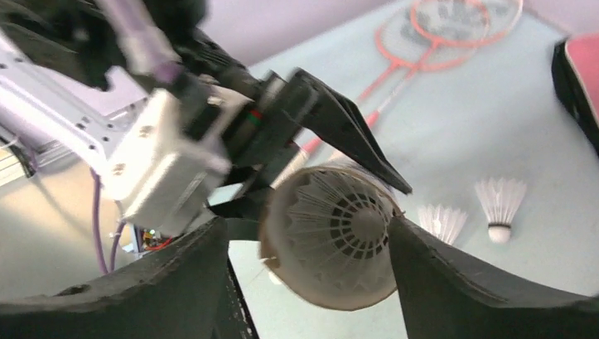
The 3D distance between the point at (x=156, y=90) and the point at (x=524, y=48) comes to 70.6 centimeters.
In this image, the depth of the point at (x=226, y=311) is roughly 47.6 centimeters.
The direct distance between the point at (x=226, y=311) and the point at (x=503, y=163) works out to 44.9 centimeters.
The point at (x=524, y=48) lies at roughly 64.0 centimeters from the camera.
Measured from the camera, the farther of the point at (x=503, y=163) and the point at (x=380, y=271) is the point at (x=503, y=163).
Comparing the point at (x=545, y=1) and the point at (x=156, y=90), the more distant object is the point at (x=545, y=1).
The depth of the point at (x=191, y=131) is 13.1 centimeters.
